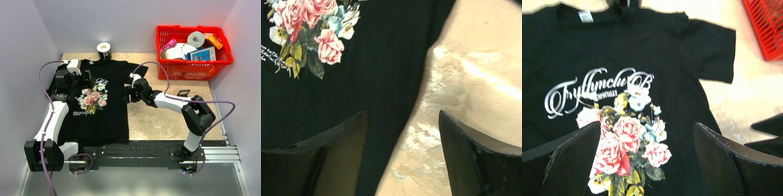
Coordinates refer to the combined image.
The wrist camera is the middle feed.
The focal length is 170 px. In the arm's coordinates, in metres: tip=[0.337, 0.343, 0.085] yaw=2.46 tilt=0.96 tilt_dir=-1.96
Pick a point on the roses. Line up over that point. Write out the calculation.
Roses: at (313, 12)
Spot straight below the gripper: (423, 109)
Error right in the picture ~ -0.176 m
Error up in the picture ~ 0.149 m
Picture right, in the arm's axes = (cos(yaw), sin(yaw)) = (cos(2.46), sin(2.46)) = (-0.777, 0.630)
Picture up, in the arm's axes = (-sin(yaw), cos(yaw)) = (-0.630, -0.777)
Move = error right * picture right + error up * picture up = -0.176 * (-0.777, 0.630) + 0.149 * (-0.630, -0.777) = (0.043, -0.227) m
New position = tip + move = (0.337, 0.343) + (0.043, -0.227) = (0.380, 0.116) m
Distance to move = sqrt(0.043**2 + (-0.227)**2) = 0.231 m
Lined up before moving (within 0.02 m)? 0.231 >= 0.02, so no
